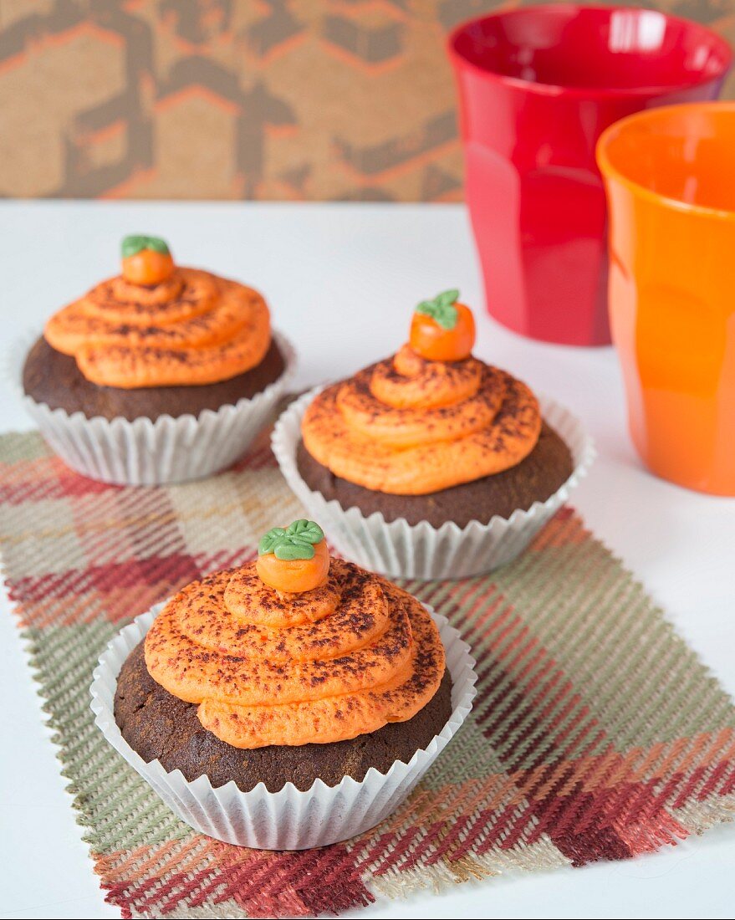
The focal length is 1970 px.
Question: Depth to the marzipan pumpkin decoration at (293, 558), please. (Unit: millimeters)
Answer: Close to 390 mm.

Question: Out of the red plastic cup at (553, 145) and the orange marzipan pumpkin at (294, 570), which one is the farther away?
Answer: The red plastic cup.

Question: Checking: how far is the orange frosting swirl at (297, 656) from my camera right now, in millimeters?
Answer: Close to 387 mm.

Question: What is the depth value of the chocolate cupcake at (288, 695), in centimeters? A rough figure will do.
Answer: Roughly 38 cm.

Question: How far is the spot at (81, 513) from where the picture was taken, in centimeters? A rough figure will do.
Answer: Approximately 50 cm.

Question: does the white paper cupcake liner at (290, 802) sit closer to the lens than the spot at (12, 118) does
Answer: yep

